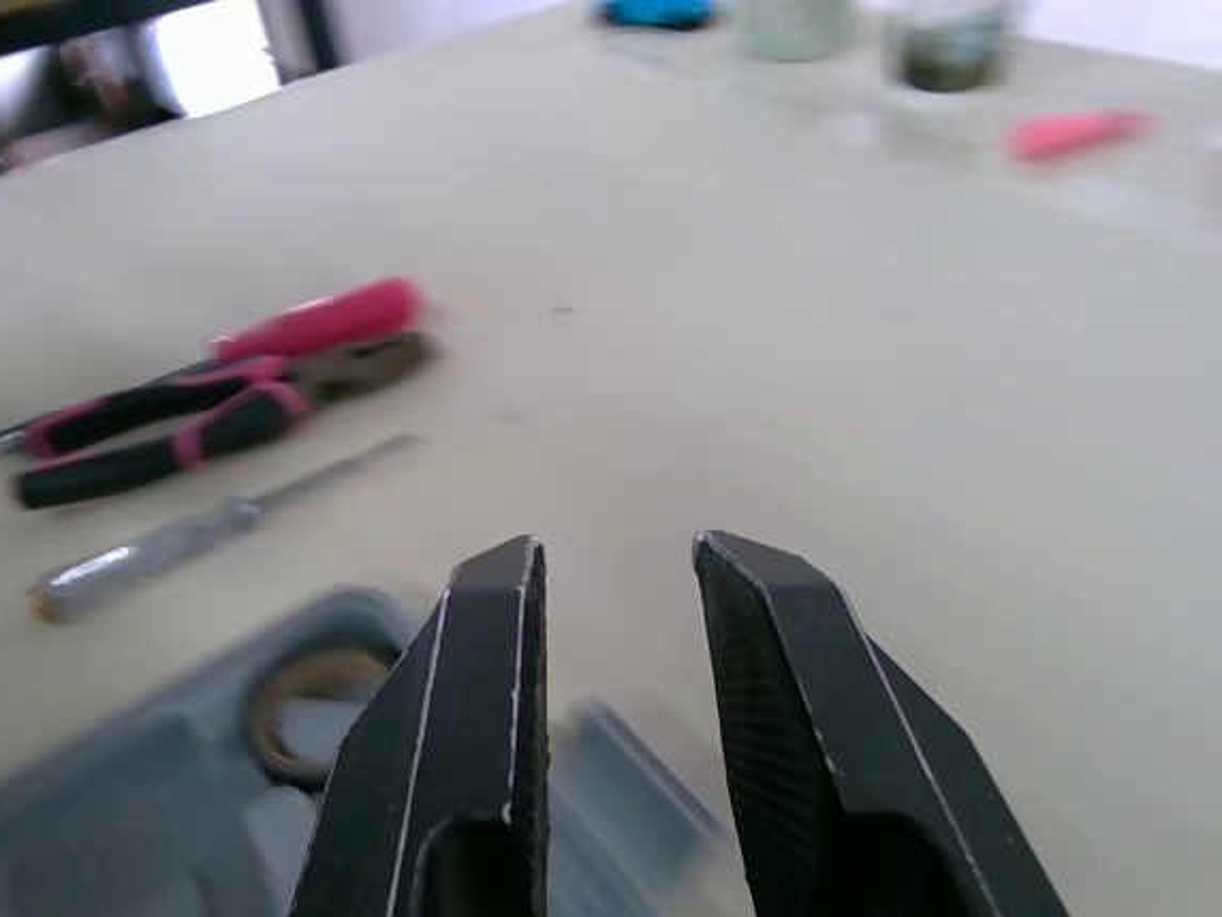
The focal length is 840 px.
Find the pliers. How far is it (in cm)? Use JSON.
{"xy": [246, 405], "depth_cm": 31.5}
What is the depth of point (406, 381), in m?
0.342
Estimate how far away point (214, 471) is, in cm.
31.1
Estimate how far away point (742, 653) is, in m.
0.078
